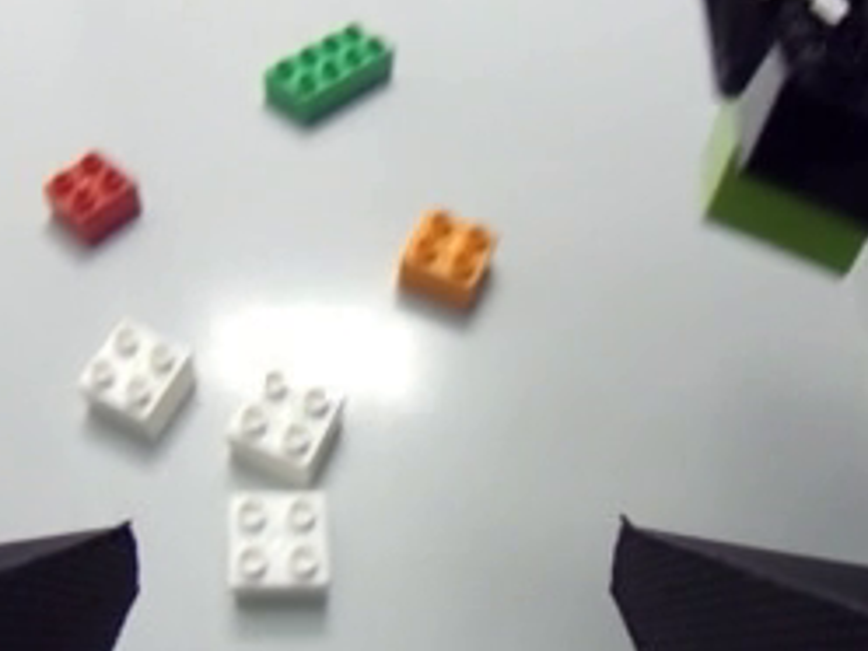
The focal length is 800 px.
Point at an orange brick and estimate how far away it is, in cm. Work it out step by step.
Pixel: (449, 246)
Edges: (431, 300), (459, 217)
Size in the image = √((459 - 431)² + (300 - 217)²) = 88 px
Physical size ≈ 3.7 cm
Distance = focal length × physical size / size in the image = 800 × 3.7 / 88 = 33.6 cm
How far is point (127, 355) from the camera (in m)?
0.279
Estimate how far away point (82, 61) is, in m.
0.403
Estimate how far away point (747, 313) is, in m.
0.334
